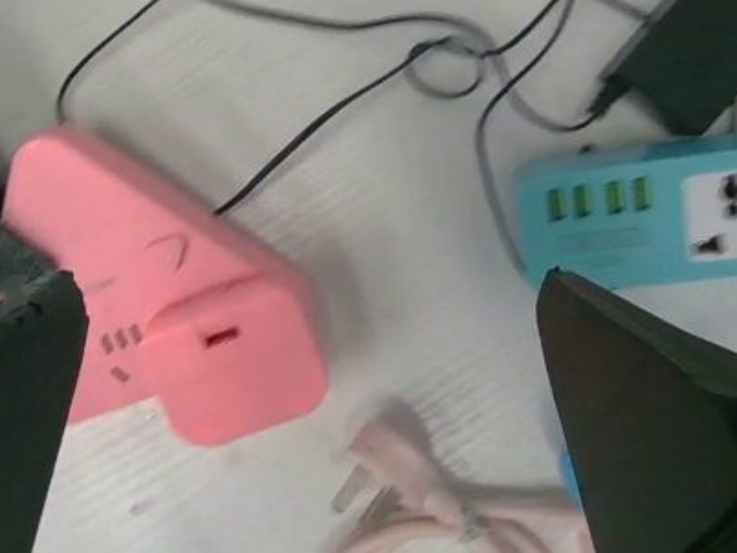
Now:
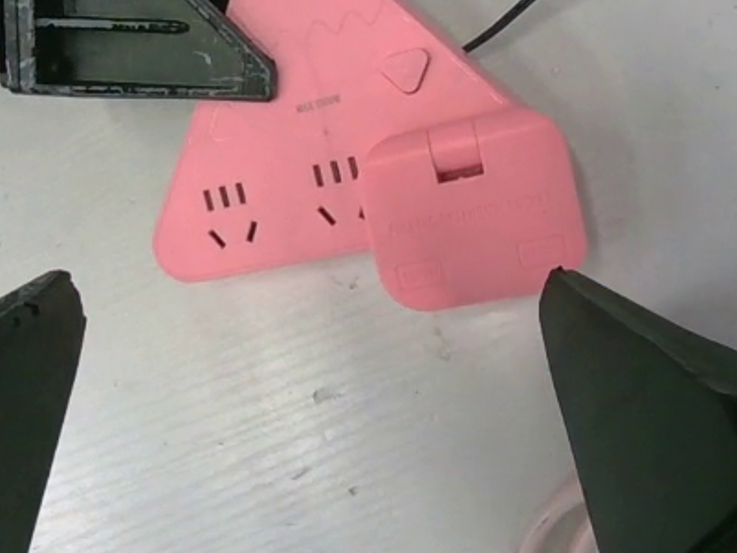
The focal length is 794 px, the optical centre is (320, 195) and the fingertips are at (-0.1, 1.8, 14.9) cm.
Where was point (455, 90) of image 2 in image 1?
[210, 265]
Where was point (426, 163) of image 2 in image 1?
[192, 335]
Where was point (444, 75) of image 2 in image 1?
[199, 256]
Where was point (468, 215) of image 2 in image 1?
[231, 369]
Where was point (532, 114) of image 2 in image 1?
[273, 279]
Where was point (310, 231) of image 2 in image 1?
[107, 388]
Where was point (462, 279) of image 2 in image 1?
[234, 419]
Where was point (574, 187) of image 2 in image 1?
[310, 335]
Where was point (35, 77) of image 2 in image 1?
out of view
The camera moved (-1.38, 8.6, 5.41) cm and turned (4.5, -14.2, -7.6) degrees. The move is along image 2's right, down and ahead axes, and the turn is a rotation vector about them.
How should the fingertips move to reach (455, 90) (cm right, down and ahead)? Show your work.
Match in image 1: (210, 265)
Lens distortion: small
With the camera's turn undone = (210, 265) rotated by (-4.5, 14.2, 7.6) degrees = (395, 326)
Shift in y = 326 − 90 = 236 px
Pixels from centre = 326 − 195 = 131 px
Depth = (focal length × move down − pixels from centre × move ahead) ÷ shift = (794 × 8.6 − 131 × 5.41) ÷ 236 = (6828.4 − 708.71) ÷ 236 = 6119.69 ÷ 236 = 25.9 cm
Right of the camera = (x − centre x) × depth ÷ focal length = (455 − 320) × 25.9 ÷ 794 = 4.4 cm
Down from the camera = (y − centre y) × depth ÷ focal length = (90 − 195) × 25.9 ÷ 794 = -3.4 cm
From the fingertips = (right, down, depth) − fingertips = (4.4, -3.4, 25.9) − (-0.1, 1.8, 14.9) = (4.5, -5.2, 11.0) cm
Is that point where the fingertips would close? no
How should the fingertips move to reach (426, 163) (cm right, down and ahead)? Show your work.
Match in image 1: (192, 335)
Lens distortion: small
With the camera's turn undone = (192, 335) rotated by (-4.5, 14.2, 7.6) degrees = (367, 393)
Shift in y = 393 − 163 = 230 px
Pixels from centre = 393 − 195 = 198 px
Depth = (focal length × move down − pixels from centre × move ahead) ÷ shift = (794 × 8.6 − 198 × 5.41) ÷ 230 = (6828.4 − 1071.18) ÷ 230 = 5757.22 ÷ 230 = 25.0 cm
Right of the camera = (x − centre x) × depth ÷ focal length = (426 − 320) × 25.0 ÷ 794 = 3.3 cm
Down from the camera = (y − centre y) × depth ÷ focal length = (163 − 195) × 25.0 ÷ 794 = -1.0 cm
From the fingertips = (right, down, depth) − fingertips = (3.3, -1.0, 25.0) − (-0.1, 1.8, 14.9) = (3.4, -2.8, 10.1) cm
Is that point where the fingertips would close? no
